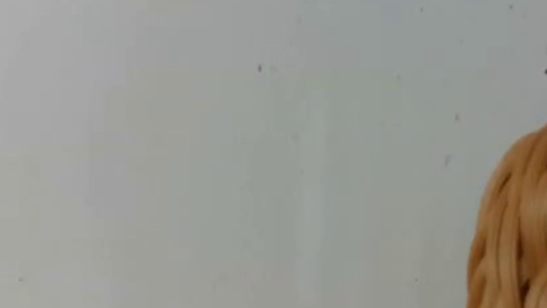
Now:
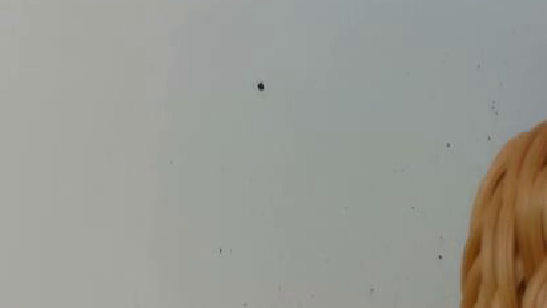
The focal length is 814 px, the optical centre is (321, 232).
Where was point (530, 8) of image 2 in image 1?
out of view
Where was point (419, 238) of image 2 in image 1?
[520, 56]
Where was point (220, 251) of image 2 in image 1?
[262, 77]
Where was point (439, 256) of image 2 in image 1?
[546, 79]
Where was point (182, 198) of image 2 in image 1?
[211, 8]
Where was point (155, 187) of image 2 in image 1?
out of view
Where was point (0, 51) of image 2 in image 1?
out of view
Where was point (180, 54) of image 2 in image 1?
out of view
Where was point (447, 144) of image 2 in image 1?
out of view
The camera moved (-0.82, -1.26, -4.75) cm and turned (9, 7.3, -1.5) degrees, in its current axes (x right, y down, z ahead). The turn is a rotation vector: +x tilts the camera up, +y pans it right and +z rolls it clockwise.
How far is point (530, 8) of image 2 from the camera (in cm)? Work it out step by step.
Match in image 1: out of view, so can't triangulate
Depth: about 30.5 cm
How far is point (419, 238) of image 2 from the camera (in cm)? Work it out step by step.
Match in image 1: (520, 56)
Lens distortion: small
Without the rotation = (520, 56) rotated by (-9, -7.3, 1.5) degrees = (412, 193)
Shift in y = 193 - 238 = -45 px
Pixels from centre = 193 - 232 = -39 px
Depth = (focal length * move down - pixels from centre * move ahead) / shift = (814 * (-1.26) - (-39) * (-4.75)) / (-45) = (-1025.64 - 185.25) / (-45) = -1210.89 / (-45) = 26.9 cm
